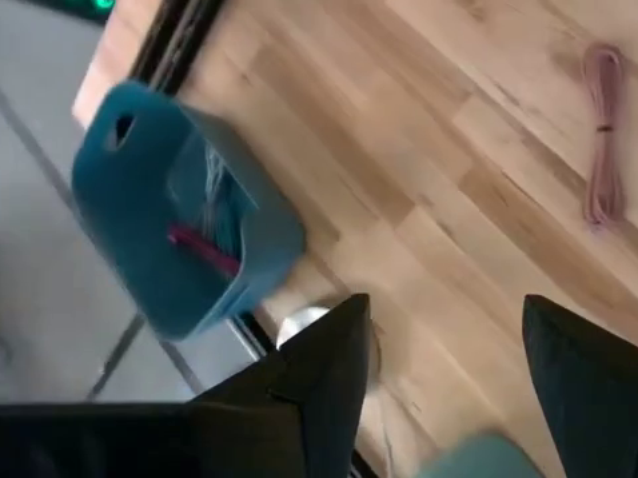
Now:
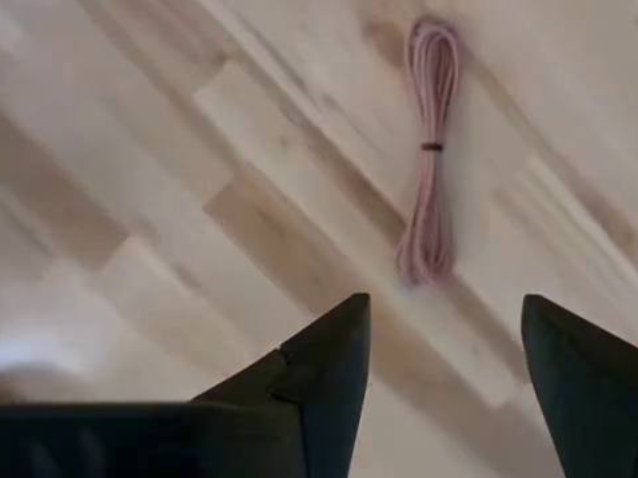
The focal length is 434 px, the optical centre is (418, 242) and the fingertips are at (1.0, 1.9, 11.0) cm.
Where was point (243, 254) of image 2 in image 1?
[480, 213]
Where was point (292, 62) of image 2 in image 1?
[510, 90]
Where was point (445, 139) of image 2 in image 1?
[614, 123]
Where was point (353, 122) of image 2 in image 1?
[551, 121]
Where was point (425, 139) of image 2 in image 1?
[598, 125]
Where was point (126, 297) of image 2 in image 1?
[414, 243]
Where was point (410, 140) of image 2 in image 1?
[590, 128]
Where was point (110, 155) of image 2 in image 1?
[406, 159]
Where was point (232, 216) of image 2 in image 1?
[474, 189]
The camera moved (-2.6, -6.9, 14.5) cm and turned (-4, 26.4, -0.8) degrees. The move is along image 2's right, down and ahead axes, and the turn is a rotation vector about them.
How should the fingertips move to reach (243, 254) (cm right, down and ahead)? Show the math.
Match in image 1: (480, 213)
Lens distortion: small
Without the rotation = (480, 213) rotated by (4, -26.4, 0.8) degrees = (275, 179)
Parallax in y = 179 - 254 = -75 px
Pixels from centre = 179 - 242 = -63 px
Depth = (focal length · move down - pixels from centre · move ahead) / parallax = (434 · (-6.9) - (-63) · 14.5) / (-75) = (-2994.6 - (-913.5)) / (-75) = -2081.1 / (-75) = 27.7 cm
Right of the camera = (x - centre x) · depth / focal length = (243 - 418) · 27.7 / 434 = -11.2 cm
Down from the camera = (y - centre y) · depth / focal length = (254 - 242) · 27.7 / 434 = 0.8 cm
Offset = (right, down, depth) - fingertips = (-11.2, 0.8, 27.7) - (1.0, 1.9, 11.0) = (-12.2, -1.1, 16.7) cm
Between the fingers? no
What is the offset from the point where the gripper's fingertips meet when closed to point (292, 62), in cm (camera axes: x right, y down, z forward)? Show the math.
Match in image 1: (510, 90)
Lens distortion: small, but the point shifts too little to triangulate reliably
Depth ≈ 25.9 cm
Right of the camera ≈ -7.5 cm
Down from the camera ≈ -10.9 cm
Offset = (right, down, depth) - fingertips = (-7.5, -10.9, 25.9) - (1.0, 1.9, 11.0) = (-8.5, -12.8, 14.9) cm
Between the fingers? no
